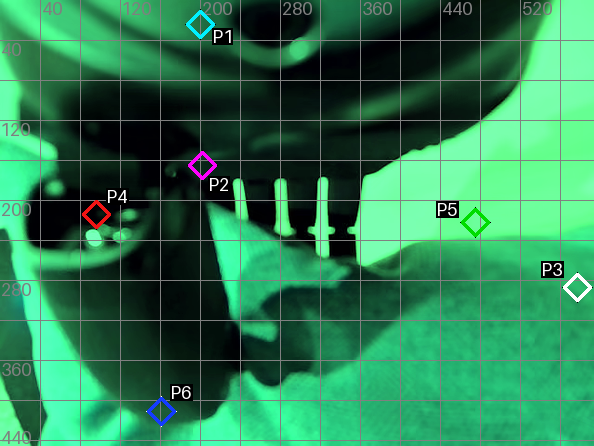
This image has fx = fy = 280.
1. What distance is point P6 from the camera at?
Approx. 9.9 centimeters.
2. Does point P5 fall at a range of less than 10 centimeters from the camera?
No.
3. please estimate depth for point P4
Approx. 7.4 centimeters.
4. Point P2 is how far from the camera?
Approx. 7.1 centimeters.
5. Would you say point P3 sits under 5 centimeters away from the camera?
No.
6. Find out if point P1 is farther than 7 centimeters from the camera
No.
